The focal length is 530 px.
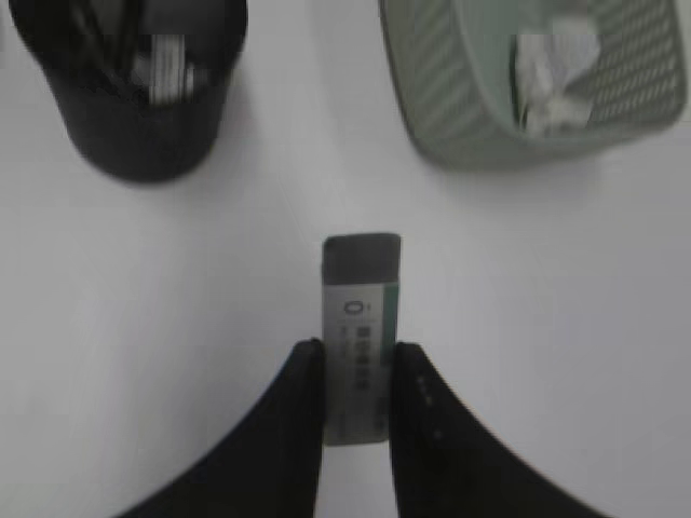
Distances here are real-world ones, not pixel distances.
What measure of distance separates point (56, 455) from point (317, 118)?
8.74 inches

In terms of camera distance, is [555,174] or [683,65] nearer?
[683,65]

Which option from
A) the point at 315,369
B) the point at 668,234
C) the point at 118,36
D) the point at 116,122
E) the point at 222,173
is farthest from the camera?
the point at 668,234

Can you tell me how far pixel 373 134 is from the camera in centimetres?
33.3

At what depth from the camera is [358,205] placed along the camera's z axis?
0.322 m

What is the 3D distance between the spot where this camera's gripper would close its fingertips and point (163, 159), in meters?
0.174

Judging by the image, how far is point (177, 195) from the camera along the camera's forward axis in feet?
0.938

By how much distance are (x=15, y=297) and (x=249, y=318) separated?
111 mm

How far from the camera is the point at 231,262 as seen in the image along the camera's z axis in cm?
29.0

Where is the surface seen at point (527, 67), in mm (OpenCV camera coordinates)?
(124, -118, 364)

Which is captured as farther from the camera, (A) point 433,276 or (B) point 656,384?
(B) point 656,384

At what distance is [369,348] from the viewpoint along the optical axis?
0.369 ft

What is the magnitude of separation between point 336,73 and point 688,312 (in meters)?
0.313

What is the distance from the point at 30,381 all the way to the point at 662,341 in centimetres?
40.0

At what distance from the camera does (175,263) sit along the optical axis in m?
0.280

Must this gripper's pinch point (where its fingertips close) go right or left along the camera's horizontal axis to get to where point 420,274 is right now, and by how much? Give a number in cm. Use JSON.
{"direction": "right", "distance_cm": 4.4}

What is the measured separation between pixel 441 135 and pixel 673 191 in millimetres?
229

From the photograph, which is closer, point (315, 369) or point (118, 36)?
point (315, 369)

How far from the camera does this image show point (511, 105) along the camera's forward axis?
1.225ft

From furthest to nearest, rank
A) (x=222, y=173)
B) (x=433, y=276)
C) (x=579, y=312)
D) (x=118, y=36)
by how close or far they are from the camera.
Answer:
(x=579, y=312)
(x=433, y=276)
(x=222, y=173)
(x=118, y=36)

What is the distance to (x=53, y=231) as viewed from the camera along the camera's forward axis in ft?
0.863

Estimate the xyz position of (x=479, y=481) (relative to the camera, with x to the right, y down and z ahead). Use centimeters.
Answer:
(1.7, 3.1, 6.8)

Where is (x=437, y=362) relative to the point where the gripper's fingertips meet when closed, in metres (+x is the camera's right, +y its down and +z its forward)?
(0.053, 0.039, 0.204)

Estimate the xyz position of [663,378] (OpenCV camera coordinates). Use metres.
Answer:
(0.227, 0.098, 0.382)

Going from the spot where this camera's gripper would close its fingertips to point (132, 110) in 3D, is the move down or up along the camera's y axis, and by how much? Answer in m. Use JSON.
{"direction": "up", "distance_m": 0.082}

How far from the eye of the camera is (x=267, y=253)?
0.978ft
